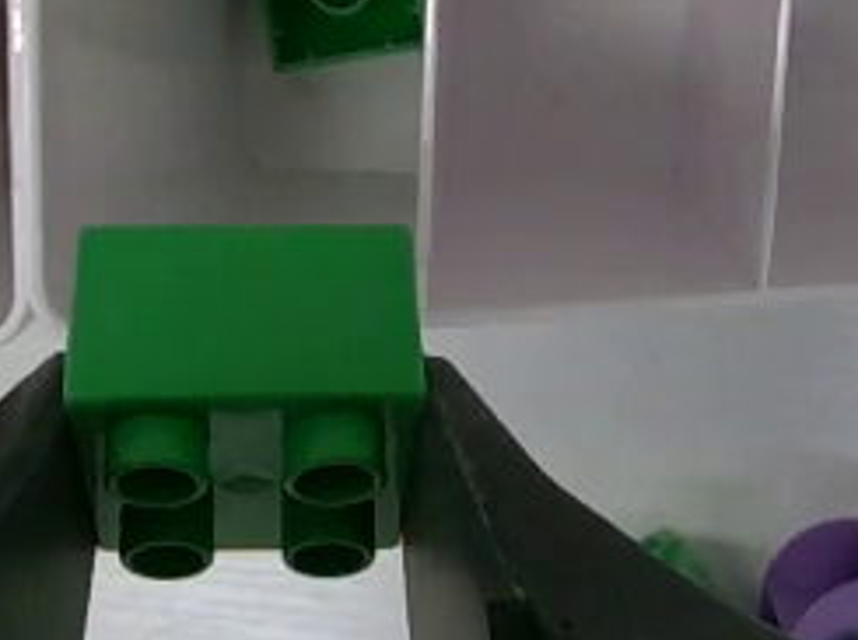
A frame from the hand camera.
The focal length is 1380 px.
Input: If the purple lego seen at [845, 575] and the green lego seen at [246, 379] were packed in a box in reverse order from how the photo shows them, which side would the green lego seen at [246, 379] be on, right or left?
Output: right
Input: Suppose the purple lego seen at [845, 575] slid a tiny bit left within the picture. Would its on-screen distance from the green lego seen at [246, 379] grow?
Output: no
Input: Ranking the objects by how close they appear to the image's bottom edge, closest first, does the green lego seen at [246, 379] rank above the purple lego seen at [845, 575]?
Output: no
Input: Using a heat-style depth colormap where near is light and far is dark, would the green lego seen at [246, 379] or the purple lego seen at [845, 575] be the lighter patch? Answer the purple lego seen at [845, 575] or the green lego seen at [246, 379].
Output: the green lego
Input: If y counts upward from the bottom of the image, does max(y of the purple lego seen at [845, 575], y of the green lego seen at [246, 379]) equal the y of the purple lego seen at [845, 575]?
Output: no
